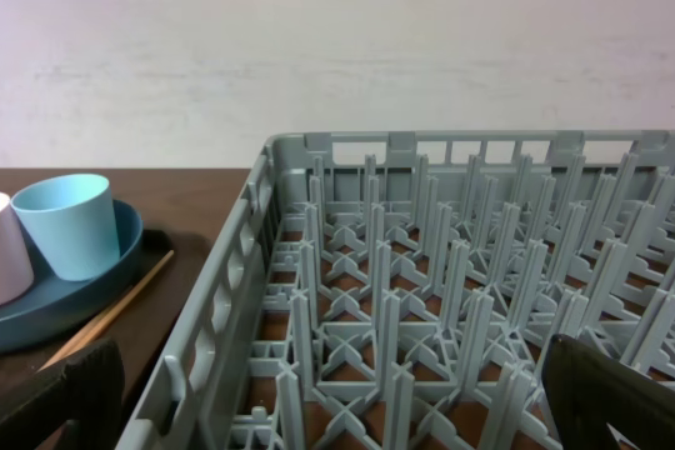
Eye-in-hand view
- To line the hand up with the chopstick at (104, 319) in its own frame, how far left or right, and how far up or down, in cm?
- Aligning the claw with the chopstick at (104, 319) in the end effector's frame takes 19.3 cm to the left and 13.8 cm down.
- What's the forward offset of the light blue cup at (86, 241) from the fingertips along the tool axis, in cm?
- Close to 24.0 cm.
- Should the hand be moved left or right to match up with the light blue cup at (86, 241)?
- The answer is left.
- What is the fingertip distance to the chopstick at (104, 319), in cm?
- Close to 30.7 cm.
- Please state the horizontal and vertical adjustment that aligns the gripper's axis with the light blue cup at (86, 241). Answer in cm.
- To line the gripper up with the light blue cup at (86, 241) in its own frame, it should move 22.1 cm to the left and 9.0 cm down.
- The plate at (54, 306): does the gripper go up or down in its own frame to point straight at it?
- In the gripper's frame, the vertical direction toward the plate at (54, 306) is down.
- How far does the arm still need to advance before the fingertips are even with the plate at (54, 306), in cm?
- Approximately 16.5 cm.
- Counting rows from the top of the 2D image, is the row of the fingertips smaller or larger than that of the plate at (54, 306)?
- The row number is larger for the fingertips.
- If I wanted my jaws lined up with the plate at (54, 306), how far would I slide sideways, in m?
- Roughly 0.205 m to the left for the plate at (54, 306).
